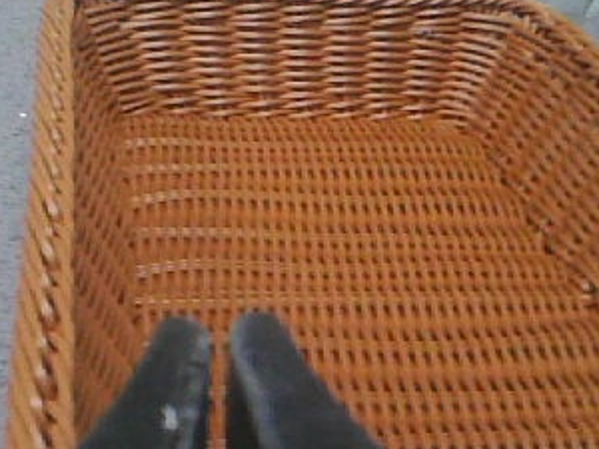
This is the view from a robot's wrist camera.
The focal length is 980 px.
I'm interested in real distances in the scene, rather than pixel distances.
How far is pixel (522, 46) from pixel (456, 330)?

Estimated: 169 millimeters.

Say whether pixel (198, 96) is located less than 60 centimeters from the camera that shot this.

Yep

